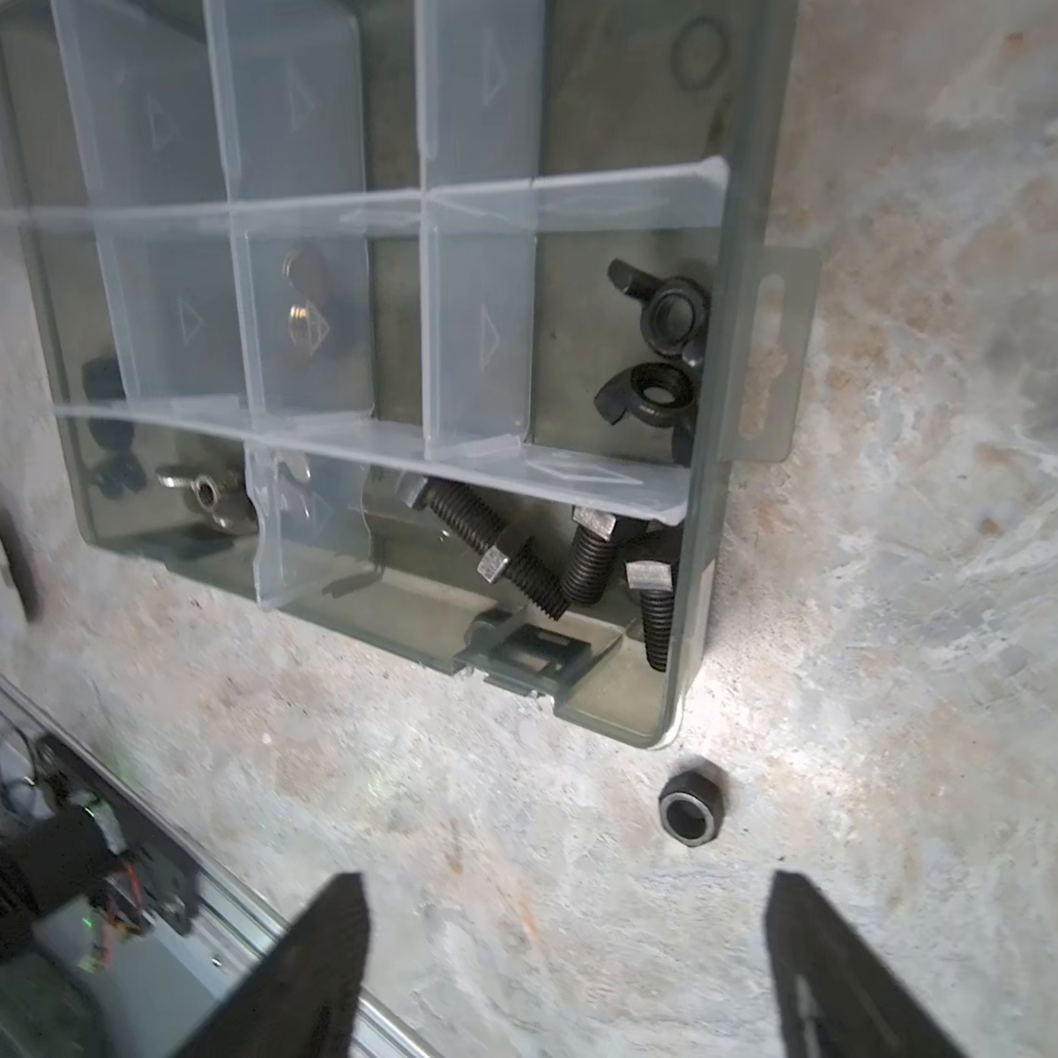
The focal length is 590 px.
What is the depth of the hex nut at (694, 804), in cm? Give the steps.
True size ≈ 2.4 cm
Edge pixels: (671, 836), (713, 780)
Apparent size = √((713 - 671)² + (836 - 780)²) = 70 px
Distance from the camera = focal length · true size / apparent size = 590 · 2.4 / 70 = 20.2 cm
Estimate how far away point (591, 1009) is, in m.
0.27
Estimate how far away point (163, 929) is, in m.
0.47
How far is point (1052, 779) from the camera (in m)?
0.16
